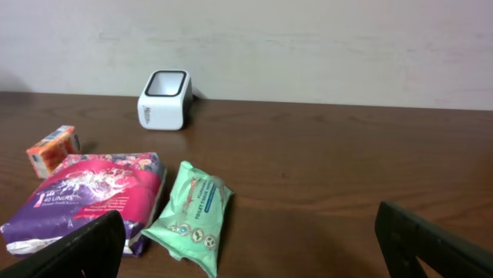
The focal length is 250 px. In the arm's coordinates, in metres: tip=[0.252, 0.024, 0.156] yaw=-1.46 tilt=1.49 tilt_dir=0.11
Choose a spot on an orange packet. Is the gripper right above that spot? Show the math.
Orange packet: at (58, 145)
Where the gripper would land: below the picture
Gap right in the picture: about -0.270 m
Gap up in the picture: about 0.238 m
Picture right, in the arm's axes = (cos(yaw), sin(yaw)) = (cos(-1.46), sin(-1.46)) = (0.111, -0.994)
Picture up, in the arm's axes = (-sin(yaw), cos(yaw)) = (0.994, 0.111)
Move = gap right * picture right + gap up * picture up = -0.270 * (0.111, -0.994) + 0.238 * (0.994, 0.111) = (0.207, 0.295) m
Target = tip + move = (0.252, 0.024) + (0.207, 0.295) = (0.459, 0.319) m
Length of the move = sqrt(0.207^2 + 0.295^2) = 0.360 m
Lined up (within 0.02 m)? 0.360 >= 0.02, so no
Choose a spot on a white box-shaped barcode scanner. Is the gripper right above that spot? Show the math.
White box-shaped barcode scanner: at (166, 96)
Where the gripper would land: below the picture
Gap right in the picture: about -0.147 m
Gap up in the picture: about 0.375 m
Picture right, in the arm's axes = (cos(yaw), sin(yaw)) = (cos(-1.46), sin(-1.46)) = (0.111, -0.994)
Picture up, in the arm's axes = (-sin(yaw), cos(yaw)) = (0.994, 0.111)
Move = gap right * picture right + gap up * picture up = -0.147 * (0.111, -0.994) + 0.375 * (0.994, 0.111) = (0.356, 0.188) m
Target = tip + move = (0.252, 0.024) + (0.356, 0.188) = (0.608, 0.212) m
Length of the move = sqrt(0.356^2 + 0.188^2) = 0.403 m
Lined up (within 0.02 m)? 0.403 >= 0.02, so no
